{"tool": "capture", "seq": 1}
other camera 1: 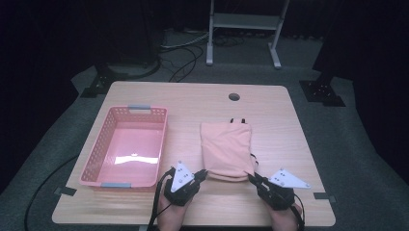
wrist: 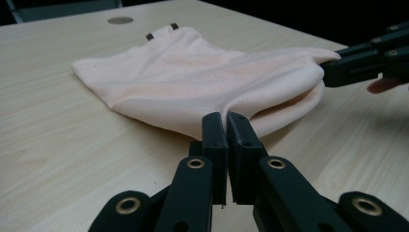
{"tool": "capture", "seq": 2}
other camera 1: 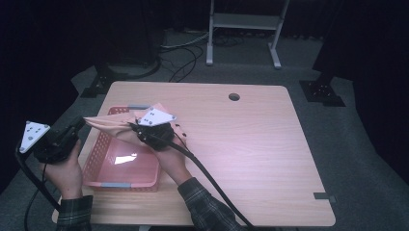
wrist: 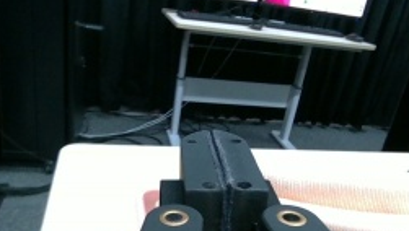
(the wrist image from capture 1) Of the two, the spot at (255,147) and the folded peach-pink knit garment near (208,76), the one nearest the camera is the spot at (255,147).
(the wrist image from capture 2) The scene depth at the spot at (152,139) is 2178 millimeters.
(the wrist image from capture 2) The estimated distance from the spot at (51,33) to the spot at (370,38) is 2129 millimeters.
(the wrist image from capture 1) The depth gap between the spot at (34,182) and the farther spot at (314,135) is 49 millimeters.
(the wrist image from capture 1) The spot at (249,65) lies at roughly 214 millimeters from the camera.
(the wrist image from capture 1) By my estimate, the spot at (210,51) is 299 millimeters from the camera.
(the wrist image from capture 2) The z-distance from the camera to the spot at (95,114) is 2365 millimeters.
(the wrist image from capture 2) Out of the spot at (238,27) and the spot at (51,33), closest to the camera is the spot at (51,33).
